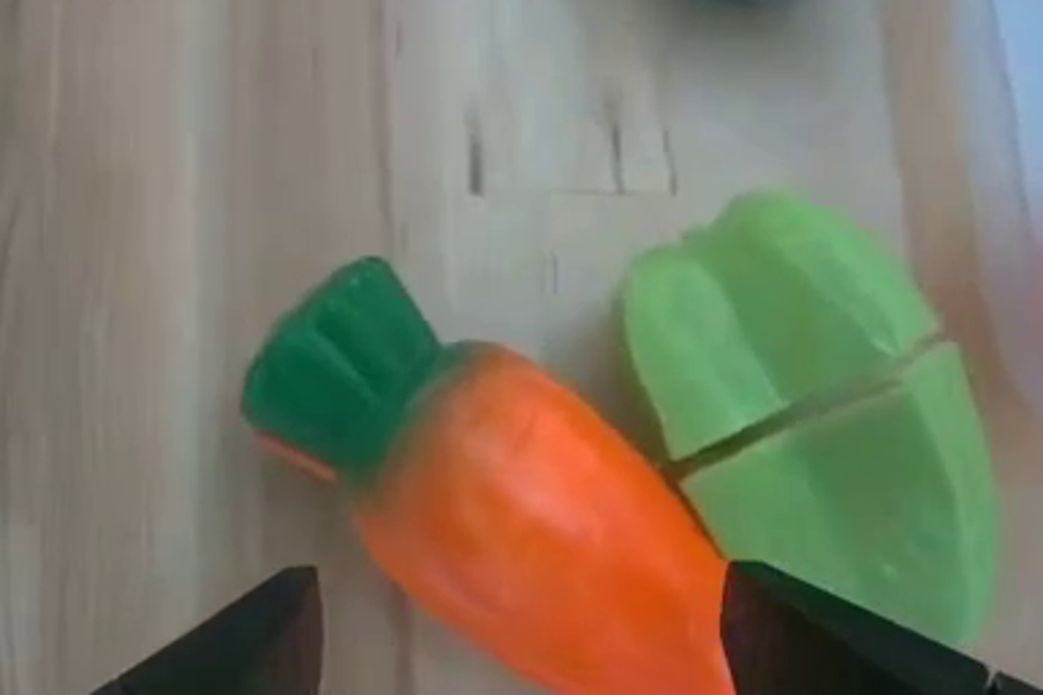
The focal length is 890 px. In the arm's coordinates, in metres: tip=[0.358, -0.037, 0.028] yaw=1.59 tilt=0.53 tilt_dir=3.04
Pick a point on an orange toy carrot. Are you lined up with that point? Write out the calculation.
Orange toy carrot: pixel (525, 522)
Going straight down, the gripper lands at: (518, 593)
Offset right in the image ≈ 0.001 m
Offset up in the image ≈ 0.009 m
Image right, in the arm's axes = (cos(yaw), sin(yaw)) = (cos(1.59), sin(1.59)) = (-0.019, 1.000)
Image up, in the arm's axes = (-sin(yaw), cos(yaw)) = (-1.000, -0.019)
Move = offset right × image right + offset up × image up = 0.001 × (-0.019, 1.000) + 0.009 × (-1.000, -0.019) = (-0.009, 0.001) m
New position = tip + move = (0.358, -0.037) + (-0.009, 0.001) = (0.349, -0.036) m
Length of the move = √((-0.009)² + 0.001²) = 0.009 m
Lined up (within 0.02 m)? 0.009 < 0.02, so yes
